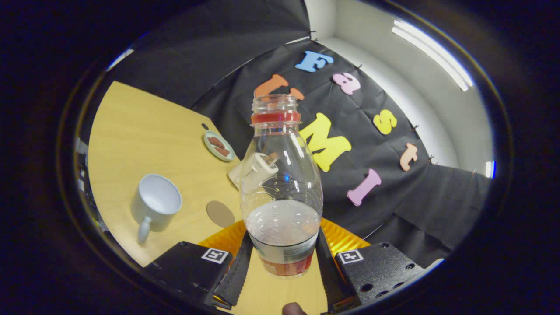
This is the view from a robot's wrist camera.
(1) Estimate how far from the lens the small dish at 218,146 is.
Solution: About 61.4 centimetres.
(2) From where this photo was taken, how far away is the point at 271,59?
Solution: 94.2 centimetres, roughly.
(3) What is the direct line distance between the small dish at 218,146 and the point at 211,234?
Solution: ~46.8 centimetres
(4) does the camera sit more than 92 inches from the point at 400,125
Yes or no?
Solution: No
